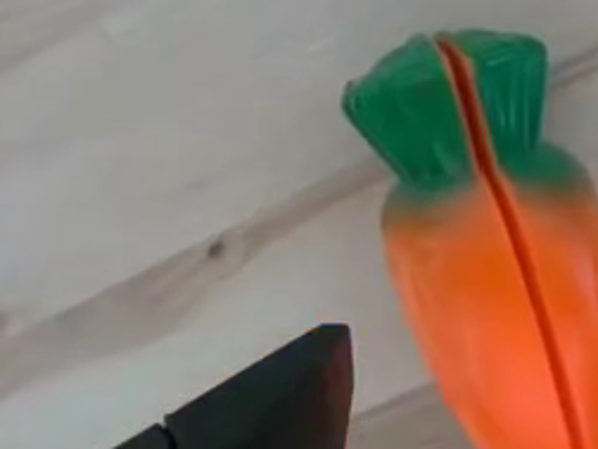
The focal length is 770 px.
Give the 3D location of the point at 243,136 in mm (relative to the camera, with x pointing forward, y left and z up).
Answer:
(157, 10, 17)

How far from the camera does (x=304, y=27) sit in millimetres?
149

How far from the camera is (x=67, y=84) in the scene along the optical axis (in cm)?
16.4

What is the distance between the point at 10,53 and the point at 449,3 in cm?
8.6

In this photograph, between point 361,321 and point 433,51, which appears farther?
point 361,321

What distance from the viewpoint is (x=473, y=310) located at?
117 mm

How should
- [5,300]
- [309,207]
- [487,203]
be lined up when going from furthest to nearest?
[5,300], [309,207], [487,203]

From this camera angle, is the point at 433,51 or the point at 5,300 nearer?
the point at 433,51

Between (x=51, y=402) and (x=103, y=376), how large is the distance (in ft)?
0.046

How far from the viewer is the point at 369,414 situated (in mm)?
166

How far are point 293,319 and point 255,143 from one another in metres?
0.037

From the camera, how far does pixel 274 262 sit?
0.533ft

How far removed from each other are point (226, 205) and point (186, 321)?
0.027 metres

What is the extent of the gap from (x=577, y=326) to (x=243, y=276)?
74 mm

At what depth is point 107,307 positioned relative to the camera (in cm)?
17.4

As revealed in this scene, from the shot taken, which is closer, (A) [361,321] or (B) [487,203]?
(B) [487,203]

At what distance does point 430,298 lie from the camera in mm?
119

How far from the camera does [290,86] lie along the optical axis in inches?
5.99

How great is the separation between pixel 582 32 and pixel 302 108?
0.181 ft

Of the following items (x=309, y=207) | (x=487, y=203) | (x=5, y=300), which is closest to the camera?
(x=487, y=203)

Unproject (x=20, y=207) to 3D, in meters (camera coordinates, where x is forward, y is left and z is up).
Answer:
(0.173, 0.055, 0.003)

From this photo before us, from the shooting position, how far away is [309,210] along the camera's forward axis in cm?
15.8

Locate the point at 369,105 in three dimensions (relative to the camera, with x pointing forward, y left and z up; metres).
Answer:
(0.120, -0.011, 0.018)
